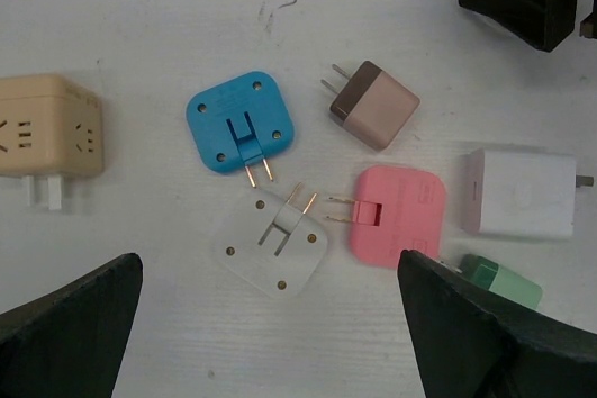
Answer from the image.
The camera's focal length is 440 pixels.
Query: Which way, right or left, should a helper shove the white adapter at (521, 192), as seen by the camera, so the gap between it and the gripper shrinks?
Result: left
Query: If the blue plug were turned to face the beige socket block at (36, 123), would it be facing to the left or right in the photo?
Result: left
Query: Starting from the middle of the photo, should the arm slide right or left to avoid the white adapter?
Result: left
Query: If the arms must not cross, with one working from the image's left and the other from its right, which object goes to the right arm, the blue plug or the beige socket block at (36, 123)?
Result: the blue plug
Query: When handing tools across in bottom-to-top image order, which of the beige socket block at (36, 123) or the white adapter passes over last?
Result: the beige socket block
